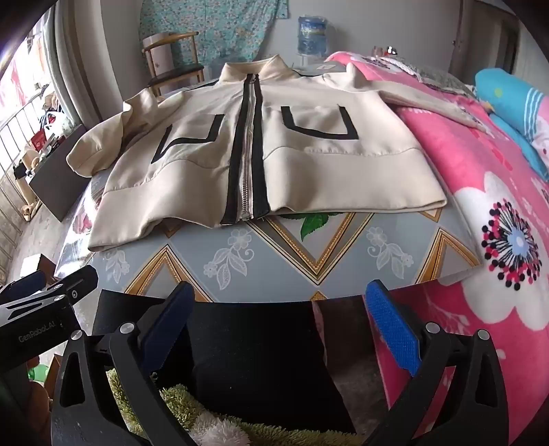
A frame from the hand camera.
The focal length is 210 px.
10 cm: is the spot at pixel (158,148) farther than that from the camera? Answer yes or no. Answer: yes
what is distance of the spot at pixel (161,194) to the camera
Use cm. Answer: 18.1 cm
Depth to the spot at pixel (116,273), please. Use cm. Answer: 15.9 cm
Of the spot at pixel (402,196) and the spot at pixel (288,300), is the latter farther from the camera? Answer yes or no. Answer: no
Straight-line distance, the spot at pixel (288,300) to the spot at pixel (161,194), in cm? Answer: 15.3 cm
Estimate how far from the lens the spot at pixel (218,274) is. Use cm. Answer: 16.3 cm
